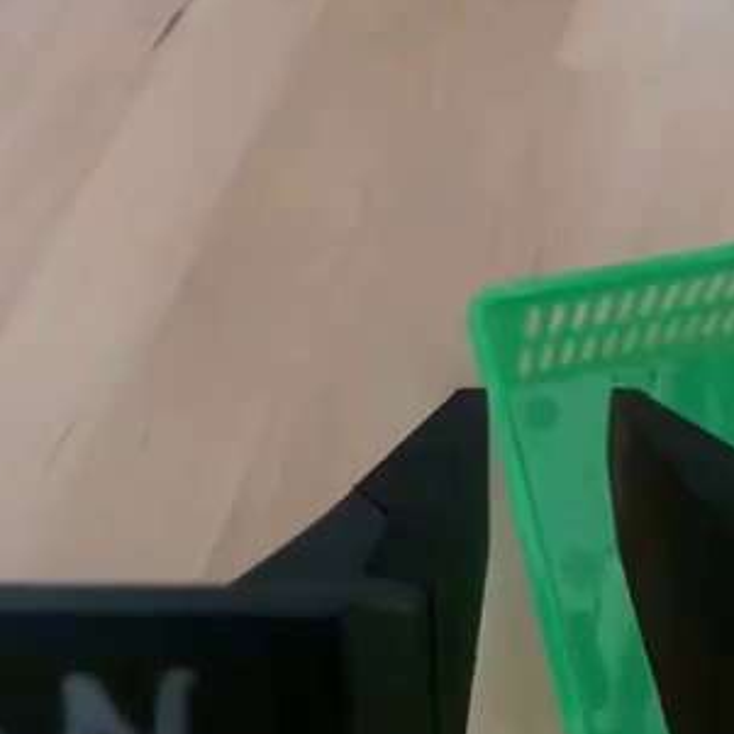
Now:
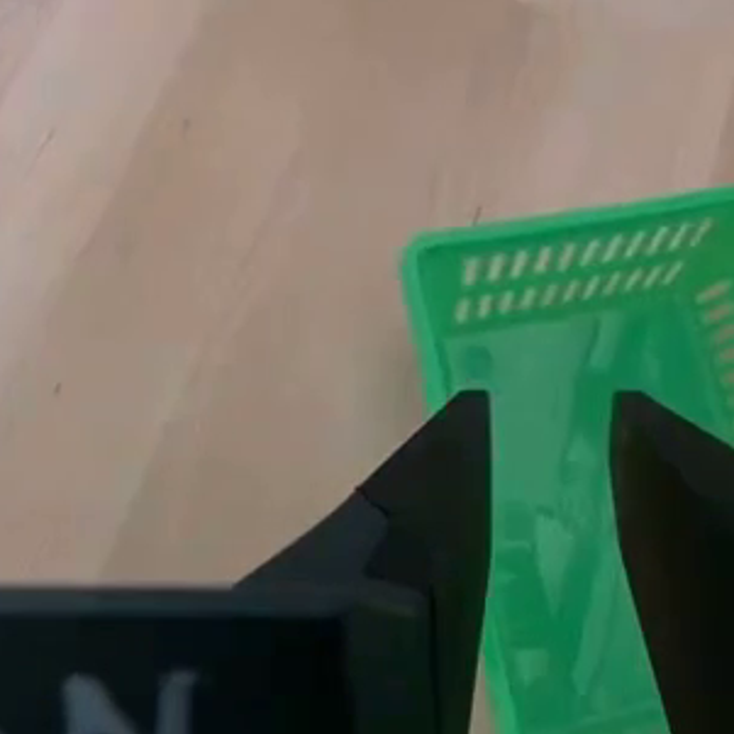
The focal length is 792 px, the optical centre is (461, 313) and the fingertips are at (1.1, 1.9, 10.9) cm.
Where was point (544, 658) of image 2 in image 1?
[615, 717]
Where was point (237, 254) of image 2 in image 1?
[308, 312]
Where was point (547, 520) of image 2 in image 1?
[611, 563]
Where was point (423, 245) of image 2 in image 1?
[486, 298]
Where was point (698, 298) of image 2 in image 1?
out of view
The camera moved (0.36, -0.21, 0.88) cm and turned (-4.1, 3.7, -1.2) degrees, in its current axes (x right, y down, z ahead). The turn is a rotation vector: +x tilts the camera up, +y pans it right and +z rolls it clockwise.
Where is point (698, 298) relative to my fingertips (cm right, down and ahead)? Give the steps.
Same point in image 1: out of view, so can't triangulate
Depth by eye ≈ 25.9 cm
Right of the camera = (x - centre x) · depth / focal length = (698 - 461) · 25.9 / 792 = 7.8 cm
Down from the camera = (y - centre y) · depth / focal length = (298 - 313) · 25.9 / 792 = -0.5 cm
Offset = (right, down, depth) - fingertips = (7.8, -0.5, 25.9) - (1.1, 1.9, 10.9) = (6.7, -2.4, 15.0) cm
If I closed now, would that point be between the fingertips? no
